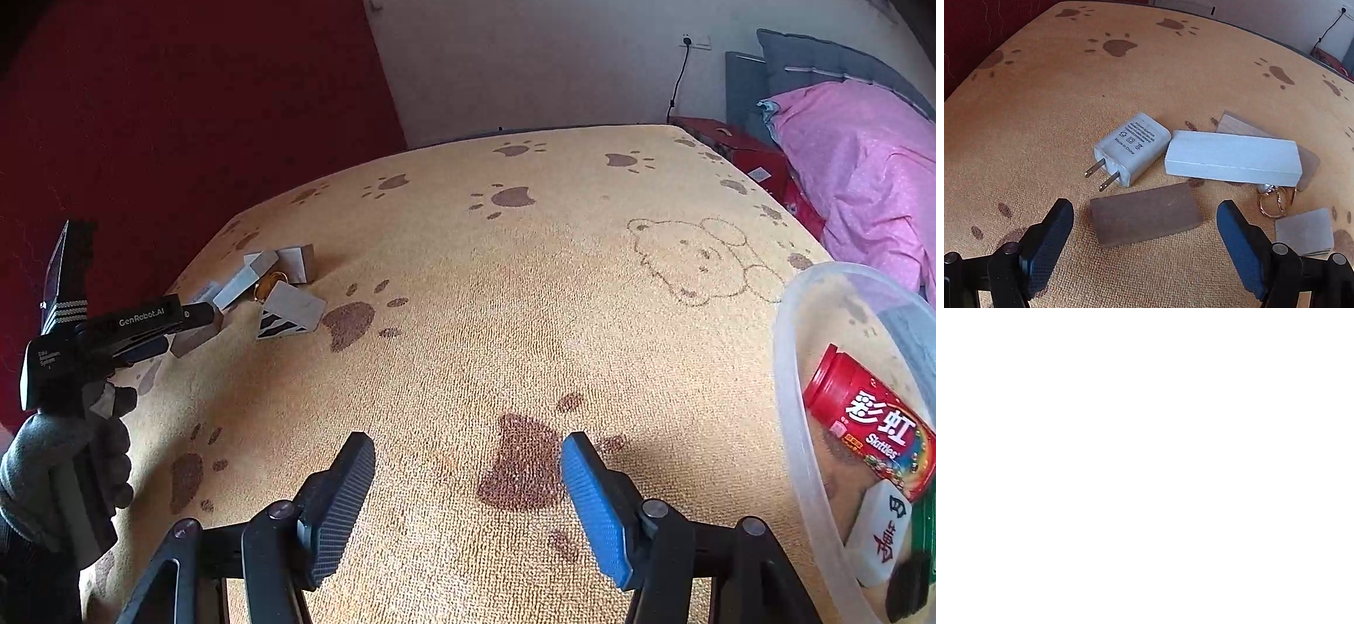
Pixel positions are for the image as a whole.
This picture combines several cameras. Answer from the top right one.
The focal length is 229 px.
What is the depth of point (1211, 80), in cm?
22.8
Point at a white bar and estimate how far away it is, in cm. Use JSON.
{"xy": [1232, 158], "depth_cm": 13.5}
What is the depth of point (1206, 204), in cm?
14.1
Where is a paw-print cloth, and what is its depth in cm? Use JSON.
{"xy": [1032, 129], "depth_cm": 16.2}
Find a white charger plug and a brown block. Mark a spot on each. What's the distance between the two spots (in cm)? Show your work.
White charger plug: at (1130, 146), depth: about 13.8 cm
Brown block: at (1144, 214), depth: about 12.0 cm
Difference across the image: about 3.8 cm
Depth difference = 13.8 - 12.0 = 1.8 cm
Total distance = sqrt(difference across the image^2 + depth difference^2) = sqrt(3.8^2 + 1.8^2) = 4.2 cm
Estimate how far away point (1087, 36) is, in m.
0.260
